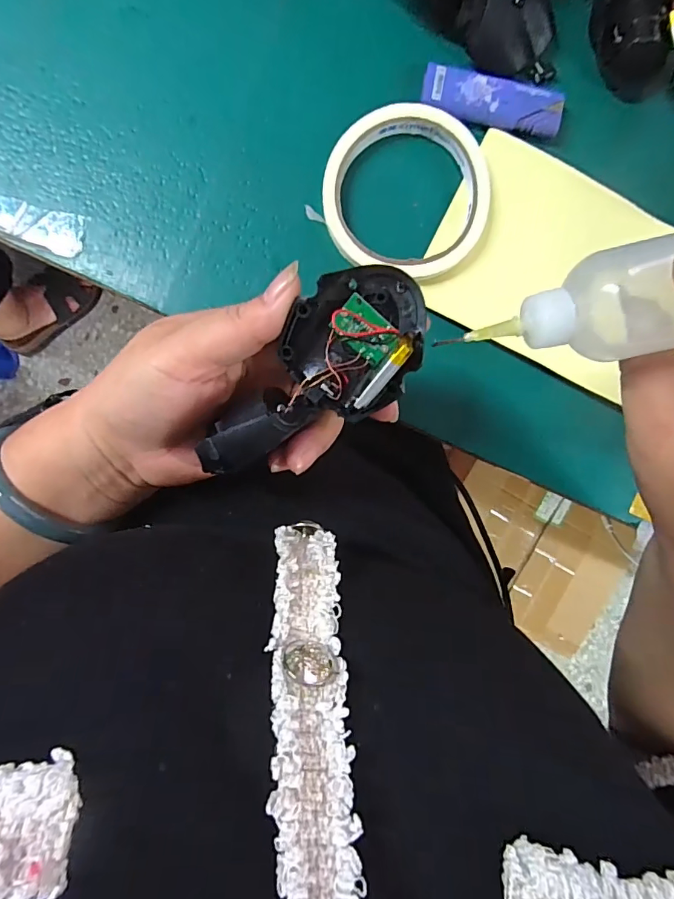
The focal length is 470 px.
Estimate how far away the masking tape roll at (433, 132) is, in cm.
26.8
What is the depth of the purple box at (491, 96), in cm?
26.5
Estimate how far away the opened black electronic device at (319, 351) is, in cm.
19.1
